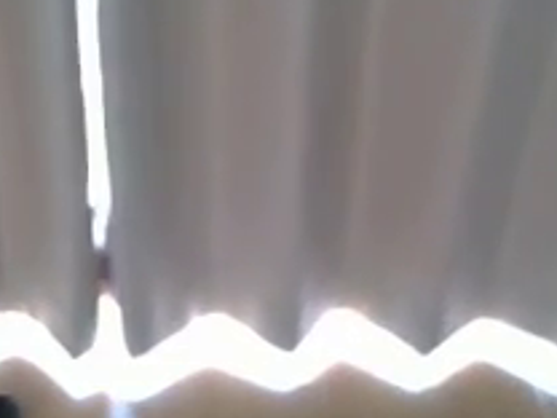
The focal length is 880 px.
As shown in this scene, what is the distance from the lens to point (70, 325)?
995mm

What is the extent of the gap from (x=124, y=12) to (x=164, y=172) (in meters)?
0.176

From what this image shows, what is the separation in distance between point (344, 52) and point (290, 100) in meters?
0.073

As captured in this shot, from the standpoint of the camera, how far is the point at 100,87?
88.3 centimetres

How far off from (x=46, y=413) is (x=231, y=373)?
0.225 metres

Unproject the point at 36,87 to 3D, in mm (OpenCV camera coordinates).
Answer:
(-251, -125, 894)

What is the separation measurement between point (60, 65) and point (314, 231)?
32.7 cm

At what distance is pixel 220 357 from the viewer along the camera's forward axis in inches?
41.15

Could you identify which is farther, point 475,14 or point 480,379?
point 480,379

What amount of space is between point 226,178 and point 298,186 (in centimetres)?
7.9

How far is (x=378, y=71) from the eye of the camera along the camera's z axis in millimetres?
896

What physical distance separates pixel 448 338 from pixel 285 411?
0.704 ft

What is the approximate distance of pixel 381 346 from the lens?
1.059m

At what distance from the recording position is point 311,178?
952 mm

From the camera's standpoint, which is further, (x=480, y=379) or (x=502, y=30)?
(x=480, y=379)

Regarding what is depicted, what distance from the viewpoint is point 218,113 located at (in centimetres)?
90.9

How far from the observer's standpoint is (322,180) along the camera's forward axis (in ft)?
3.130

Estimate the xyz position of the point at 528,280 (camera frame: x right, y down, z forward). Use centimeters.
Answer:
(29.0, 8.4, 103.8)

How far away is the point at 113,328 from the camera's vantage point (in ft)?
3.374

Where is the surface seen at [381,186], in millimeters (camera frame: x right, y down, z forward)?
(109, -24, 968)
